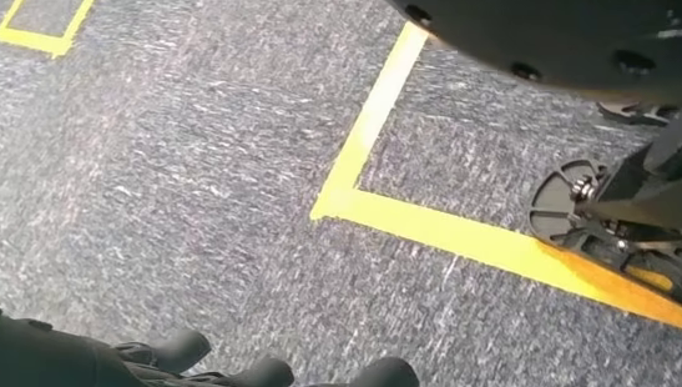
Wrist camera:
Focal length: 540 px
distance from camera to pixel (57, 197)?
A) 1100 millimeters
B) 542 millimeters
A) 1100 millimeters
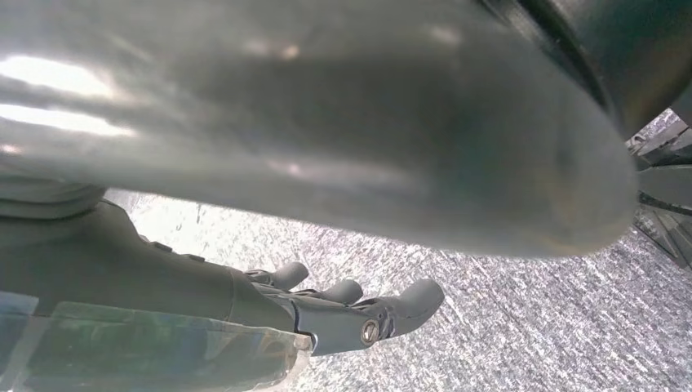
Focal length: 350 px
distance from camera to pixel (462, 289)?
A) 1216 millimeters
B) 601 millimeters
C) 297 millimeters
B) 601 millimeters
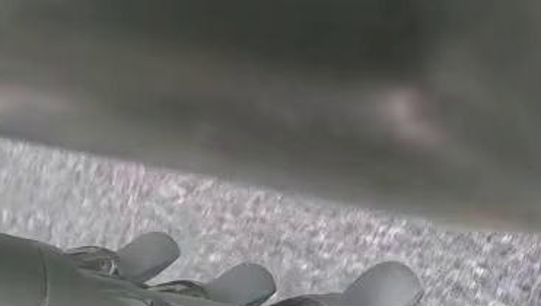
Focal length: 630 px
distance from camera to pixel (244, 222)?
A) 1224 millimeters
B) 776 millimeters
B) 776 millimeters
